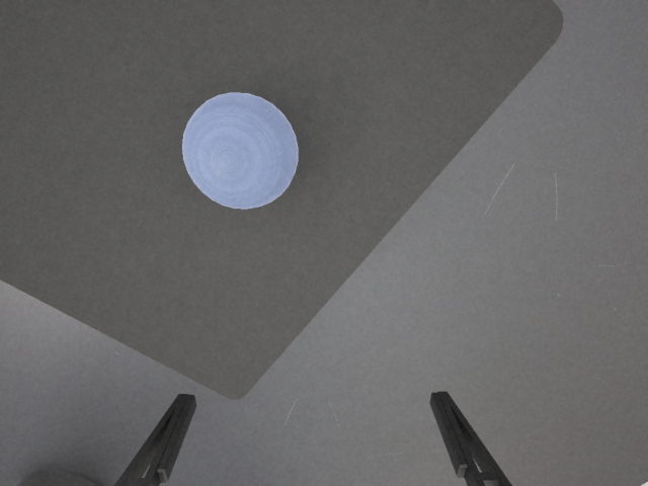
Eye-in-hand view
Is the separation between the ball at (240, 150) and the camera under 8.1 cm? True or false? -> False.
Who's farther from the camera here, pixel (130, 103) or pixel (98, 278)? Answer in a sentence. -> Pixel (98, 278), it's more distant.
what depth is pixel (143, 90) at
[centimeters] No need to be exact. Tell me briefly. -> 19 cm or so.
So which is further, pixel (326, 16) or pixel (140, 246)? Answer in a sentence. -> My answer is pixel (140, 246).
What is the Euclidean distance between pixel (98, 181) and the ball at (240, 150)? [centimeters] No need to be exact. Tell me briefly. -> About 12 cm.
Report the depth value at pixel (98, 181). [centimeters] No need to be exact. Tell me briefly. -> Looks like 21 cm.
